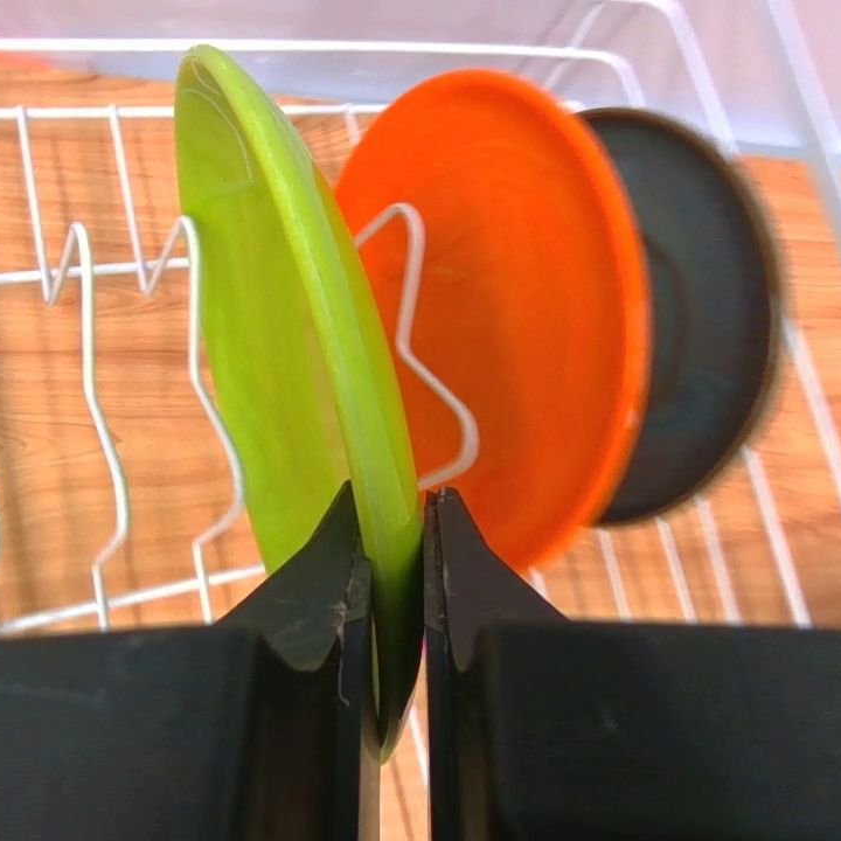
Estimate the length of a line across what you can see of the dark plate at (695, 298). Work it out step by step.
Physical size ≈ 11.2 cm
Edge pixels: (677, 123), (693, 495)
Apparent size = √((693 - 677)² + (495 - 123)²) = 372 px
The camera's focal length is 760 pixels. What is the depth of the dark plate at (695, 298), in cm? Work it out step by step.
Depth = focal length · physical size / apparent size = 760 · 11.2 / 372 = 22.9 cm
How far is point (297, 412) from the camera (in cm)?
18.4
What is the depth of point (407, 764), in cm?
27.0
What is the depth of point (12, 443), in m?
0.254
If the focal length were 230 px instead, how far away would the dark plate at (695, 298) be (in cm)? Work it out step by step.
Depth = focal length · physical size / apparent size = 230 · 11.2 / 372 = 6.9 cm
